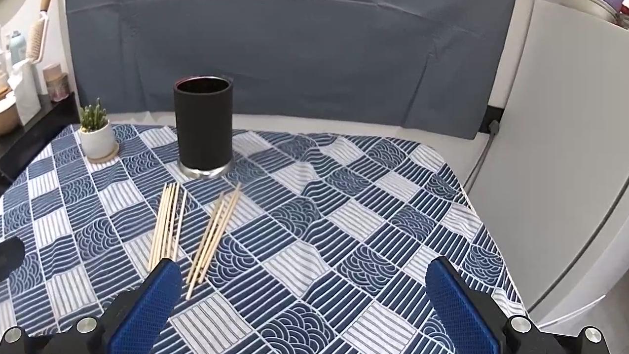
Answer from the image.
Tell me the width of the black cylindrical holder in the real world. (Unit: cm) Digits only.
9.9

I'd like the distance from the camera to the black cylindrical holder. (Unit: cm) Digits only.
46.4

Estimate, in the real 3D scene, the distance from the black cylindrical holder near (x=203, y=100) to the small potted plant near (x=96, y=136). (Unit: cm) Digits only.
25.6

Checking: how far is the small potted plant from my camera right now? (Unit: cm) Digits only.
50.6

